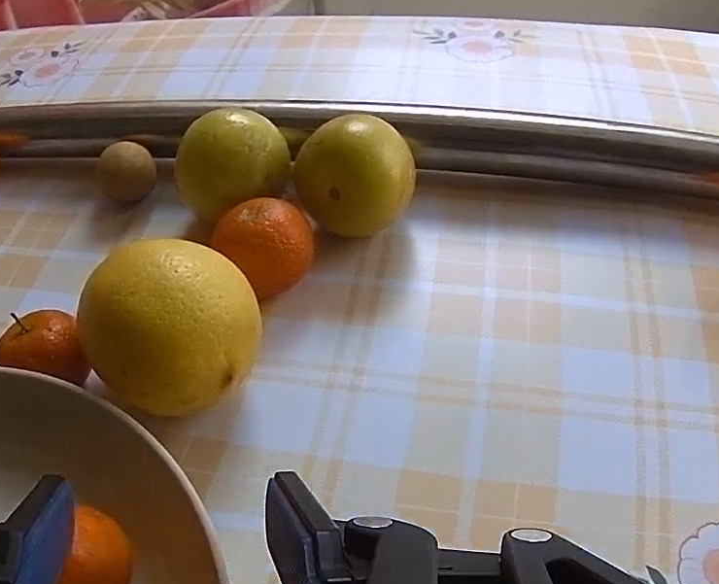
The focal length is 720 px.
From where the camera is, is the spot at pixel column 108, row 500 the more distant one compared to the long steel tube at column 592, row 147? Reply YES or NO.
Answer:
NO
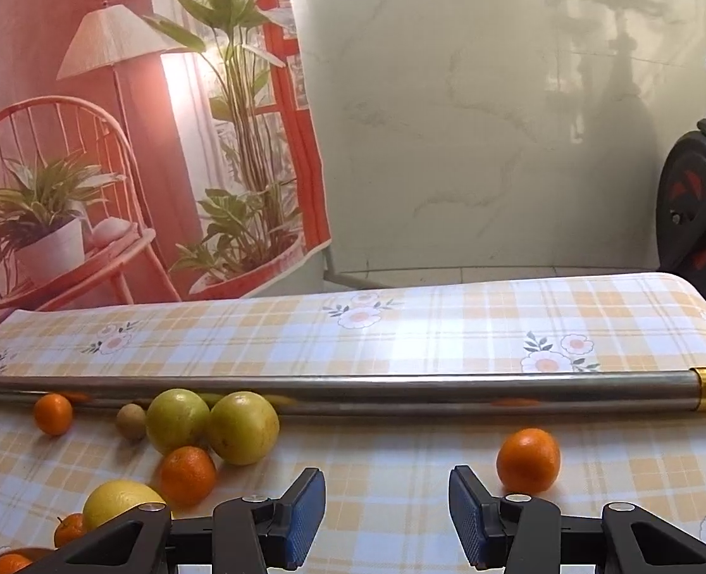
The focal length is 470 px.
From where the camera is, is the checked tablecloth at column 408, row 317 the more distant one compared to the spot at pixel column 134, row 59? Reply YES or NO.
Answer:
NO
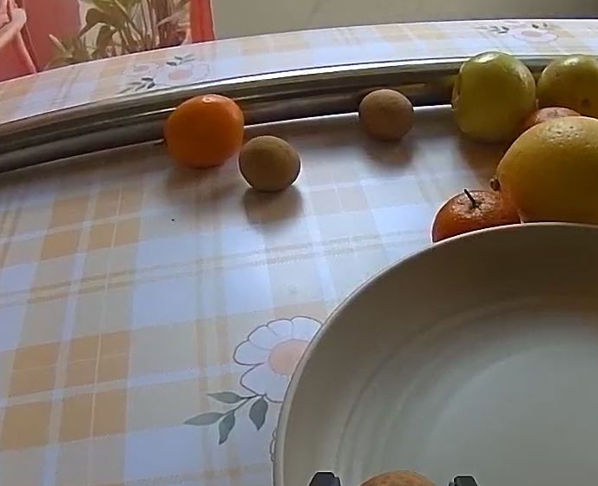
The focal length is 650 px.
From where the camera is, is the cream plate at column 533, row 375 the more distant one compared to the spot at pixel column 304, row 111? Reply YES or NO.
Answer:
NO
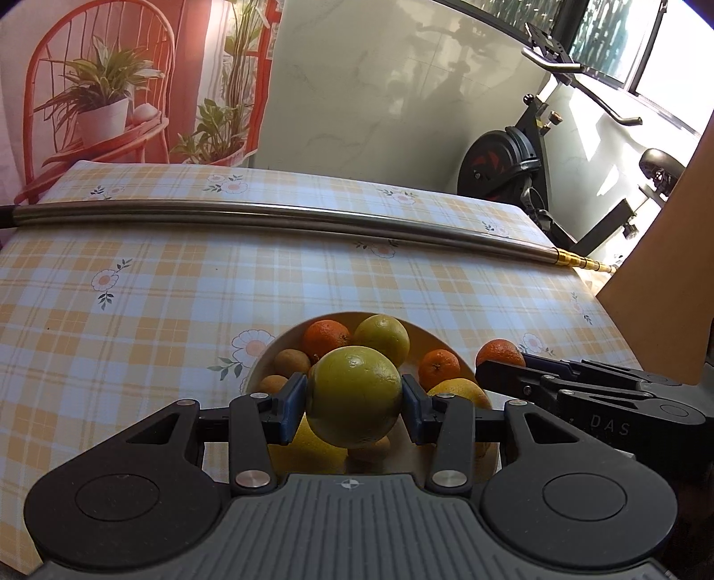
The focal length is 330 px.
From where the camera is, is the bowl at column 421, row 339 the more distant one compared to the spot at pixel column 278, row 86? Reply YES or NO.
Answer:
NO
